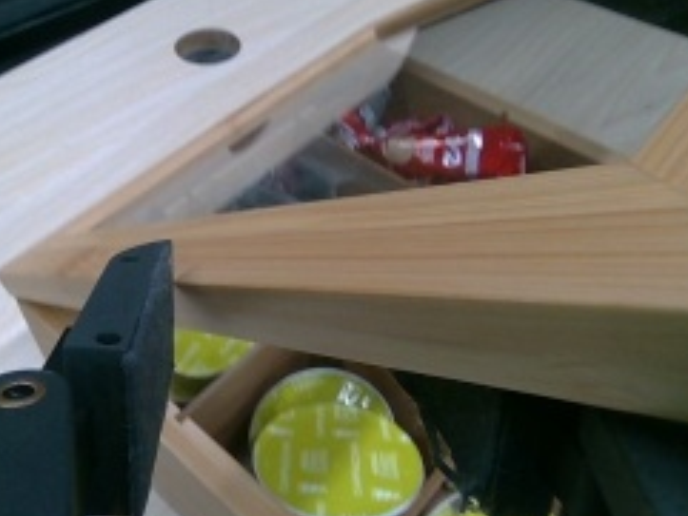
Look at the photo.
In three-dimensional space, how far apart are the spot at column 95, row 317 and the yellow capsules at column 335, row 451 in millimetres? 138 mm
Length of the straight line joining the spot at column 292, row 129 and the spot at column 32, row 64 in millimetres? 261 mm
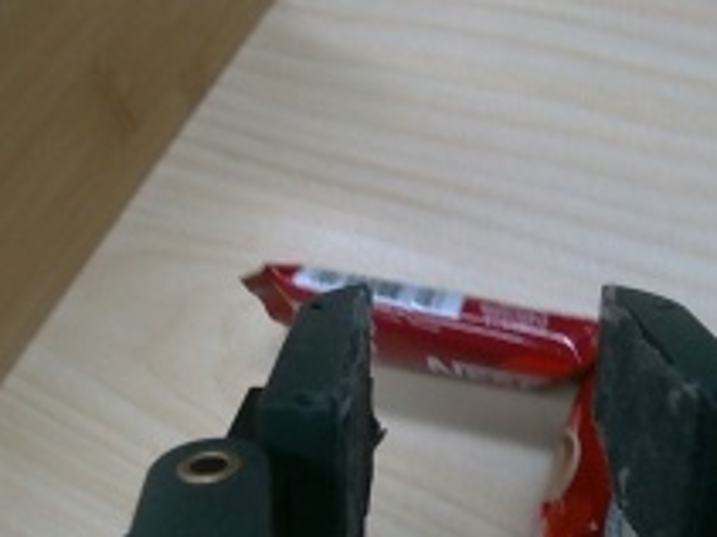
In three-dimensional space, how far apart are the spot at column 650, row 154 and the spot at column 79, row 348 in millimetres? 147 mm
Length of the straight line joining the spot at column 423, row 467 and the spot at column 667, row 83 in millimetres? 117 mm
